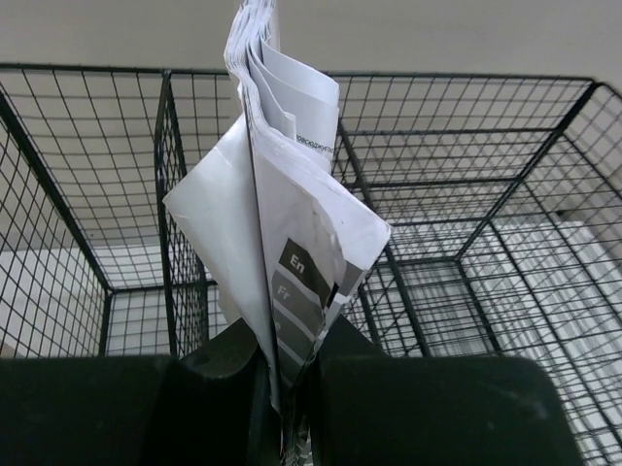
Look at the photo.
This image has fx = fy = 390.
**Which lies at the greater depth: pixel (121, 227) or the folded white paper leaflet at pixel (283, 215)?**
Pixel (121, 227).

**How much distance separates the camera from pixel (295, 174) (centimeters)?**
8.8 centimeters.

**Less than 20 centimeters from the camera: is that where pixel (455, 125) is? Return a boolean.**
False

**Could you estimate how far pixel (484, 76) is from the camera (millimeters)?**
268 millimeters.

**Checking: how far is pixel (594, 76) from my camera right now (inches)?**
14.4 inches.

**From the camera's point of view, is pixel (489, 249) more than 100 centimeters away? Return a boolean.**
False

